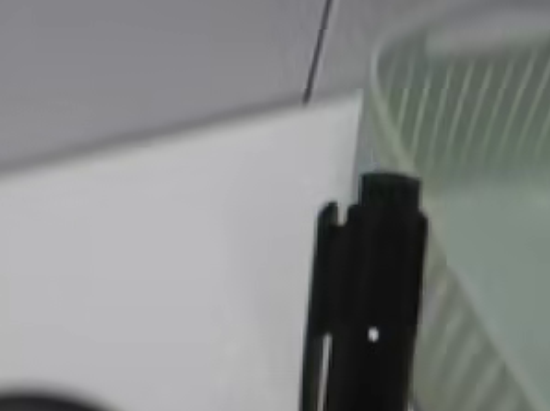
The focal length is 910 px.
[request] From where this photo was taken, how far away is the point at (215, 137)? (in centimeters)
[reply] 44.3 cm
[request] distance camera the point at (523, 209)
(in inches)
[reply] 17.4 in
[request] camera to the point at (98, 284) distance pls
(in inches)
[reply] 14.9 in
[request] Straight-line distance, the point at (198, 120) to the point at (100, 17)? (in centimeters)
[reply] 8.3 cm
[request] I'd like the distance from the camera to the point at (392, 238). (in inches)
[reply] 4.2 in
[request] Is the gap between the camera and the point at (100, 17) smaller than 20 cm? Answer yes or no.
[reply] no
